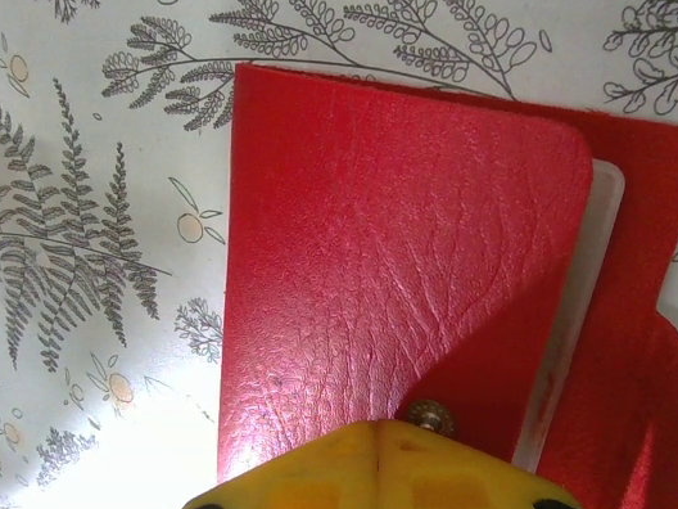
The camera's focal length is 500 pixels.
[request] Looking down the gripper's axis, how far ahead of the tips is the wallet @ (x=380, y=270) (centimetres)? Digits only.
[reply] 1.2
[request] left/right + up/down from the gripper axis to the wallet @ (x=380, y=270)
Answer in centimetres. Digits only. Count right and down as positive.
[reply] (0.1, -3.0)
